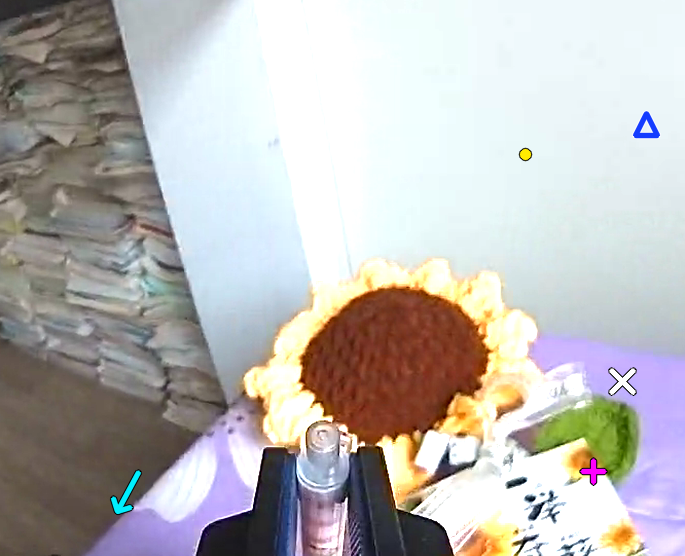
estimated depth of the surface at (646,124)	576mm
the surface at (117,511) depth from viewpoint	1081mm
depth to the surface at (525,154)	660mm
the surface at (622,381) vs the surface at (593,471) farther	the surface at (622,381)
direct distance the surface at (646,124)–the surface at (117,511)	1066mm
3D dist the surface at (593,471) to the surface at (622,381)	133mm
